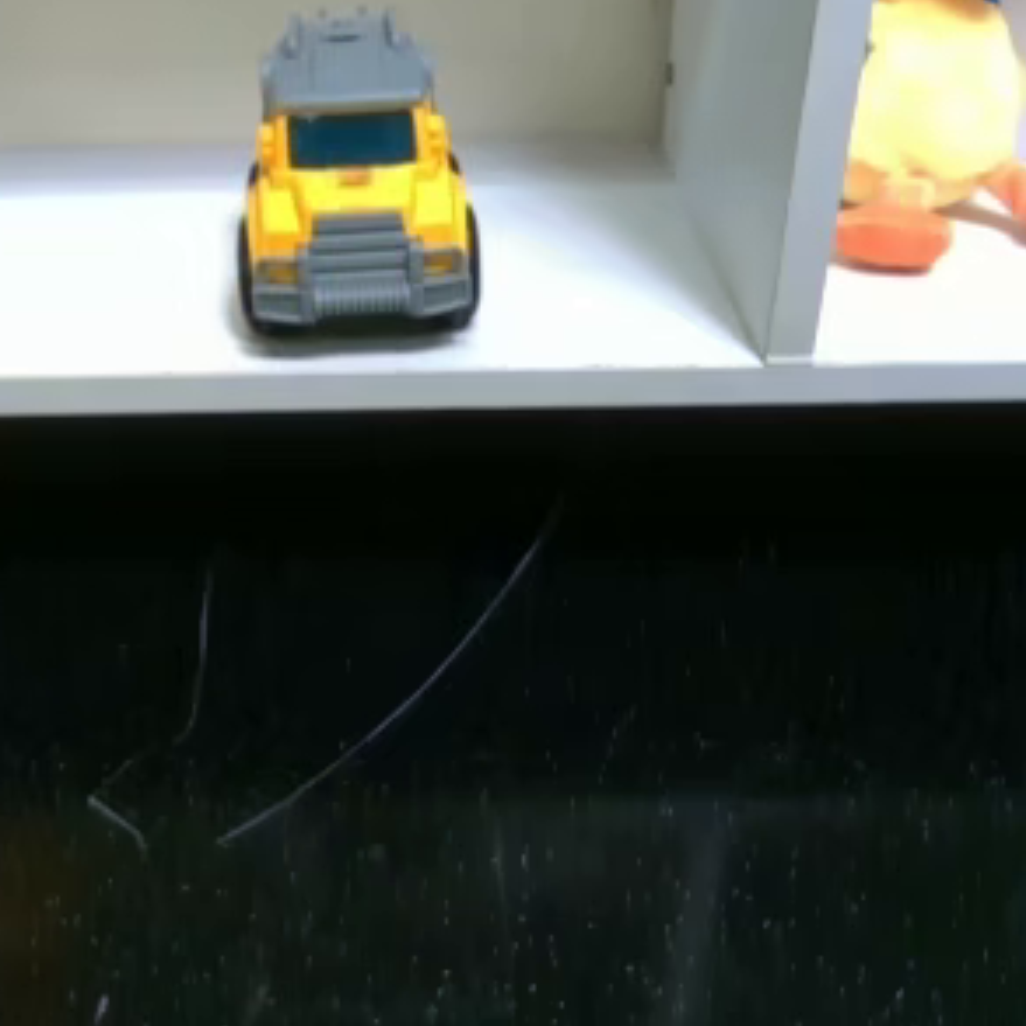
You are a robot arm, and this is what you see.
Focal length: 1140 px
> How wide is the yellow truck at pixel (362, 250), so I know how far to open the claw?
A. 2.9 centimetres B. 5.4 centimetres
B
